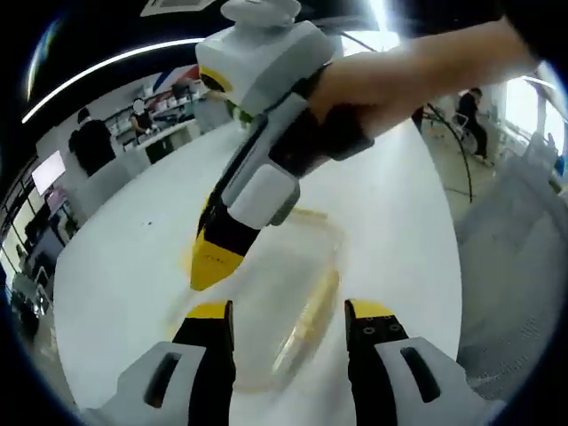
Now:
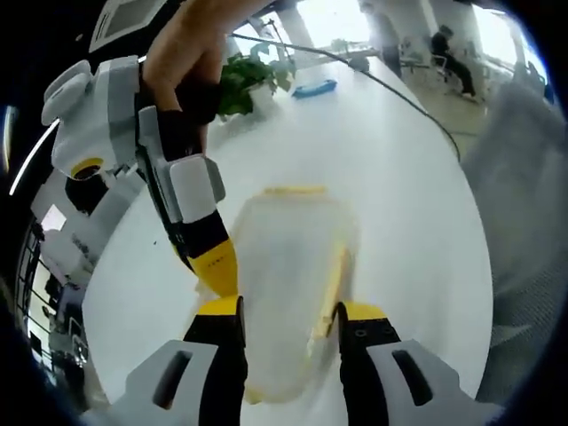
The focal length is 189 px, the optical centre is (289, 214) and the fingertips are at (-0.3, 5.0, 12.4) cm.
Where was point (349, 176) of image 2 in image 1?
[351, 209]
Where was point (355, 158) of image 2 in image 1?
[360, 195]
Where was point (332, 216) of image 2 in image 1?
[327, 240]
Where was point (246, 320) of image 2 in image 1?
[233, 324]
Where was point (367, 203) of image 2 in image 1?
[362, 237]
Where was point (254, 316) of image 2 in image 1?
[235, 314]
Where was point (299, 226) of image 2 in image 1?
[295, 242]
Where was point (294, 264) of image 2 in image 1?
[283, 274]
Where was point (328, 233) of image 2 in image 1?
[321, 255]
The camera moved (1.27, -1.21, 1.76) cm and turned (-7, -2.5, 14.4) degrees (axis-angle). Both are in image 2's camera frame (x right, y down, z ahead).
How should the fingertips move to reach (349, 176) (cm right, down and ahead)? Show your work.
In image 1: (351, 209)
Lens distortion: small
With the camera's turn undone = (351, 209) rotated by (7, 2.5, -14.4) degrees = (355, 169)
Disparity in y = 169 - 176 = -7 px, too small to triangulate
Depth by eye ≈ 26.7 cm
Right of the camera ≈ 8.9 cm
Down from the camera ≈ -5.7 cm
From the fingertips = (right, down, depth) - fingertips = (8.9, -5.7, 26.7) - (-0.3, 5.0, 12.4) = (9.2, -10.7, 14.3) cm
Would closing now pinch that exact spot? no
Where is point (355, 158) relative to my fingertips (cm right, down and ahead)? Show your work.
In image 1: (360, 195)
Lens distortion: small
With the camera's turn undone = (360, 195) rotated by (7, 2.5, -14.4) degrees = (361, 152)
Disparity in x = 361 - 355 = 6 px, too small to triangulate
Depth by eye ≈ 28.9 cm
Right of the camera ≈ 10.9 cm
Down from the camera ≈ -9.2 cm
From the fingertips = (right, down, depth) - fingertips = (10.9, -9.2, 28.9) - (-0.3, 5.0, 12.4) = (11.2, -14.2, 16.5) cm
Would closing now pinch that exact spot? no
